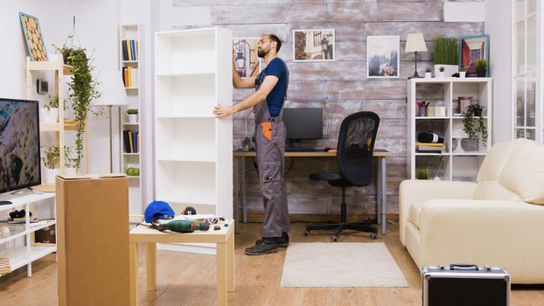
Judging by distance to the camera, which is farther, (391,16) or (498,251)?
(391,16)

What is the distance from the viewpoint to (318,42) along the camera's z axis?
6441 millimetres

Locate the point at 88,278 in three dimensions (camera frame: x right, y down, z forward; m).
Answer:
(-0.83, 0.57, 2.84)

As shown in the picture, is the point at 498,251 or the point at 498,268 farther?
the point at 498,251

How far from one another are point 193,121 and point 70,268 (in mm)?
2634

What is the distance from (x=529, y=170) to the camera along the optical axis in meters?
3.76

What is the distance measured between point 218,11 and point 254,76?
2.61 ft

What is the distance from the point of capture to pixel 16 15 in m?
4.84

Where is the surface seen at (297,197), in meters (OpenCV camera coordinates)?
(0.27, 0.46, 6.55)

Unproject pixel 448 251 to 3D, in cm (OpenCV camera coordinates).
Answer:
(105, 59, 372)

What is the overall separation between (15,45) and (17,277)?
5.90ft

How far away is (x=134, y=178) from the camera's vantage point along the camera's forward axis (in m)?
6.42

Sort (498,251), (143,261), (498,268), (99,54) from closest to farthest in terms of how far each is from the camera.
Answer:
(498,268), (498,251), (143,261), (99,54)

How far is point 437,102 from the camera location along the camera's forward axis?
20.9 feet

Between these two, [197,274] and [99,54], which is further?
[99,54]

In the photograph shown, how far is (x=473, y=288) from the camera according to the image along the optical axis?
8.96ft

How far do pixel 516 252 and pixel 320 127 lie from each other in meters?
2.91

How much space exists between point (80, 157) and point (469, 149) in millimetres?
3760

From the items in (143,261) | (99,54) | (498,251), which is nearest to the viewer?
(498,251)

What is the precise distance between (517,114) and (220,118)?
2560 mm

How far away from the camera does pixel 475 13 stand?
6.30 meters

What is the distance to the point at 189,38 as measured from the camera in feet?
17.2

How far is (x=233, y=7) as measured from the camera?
6.52m
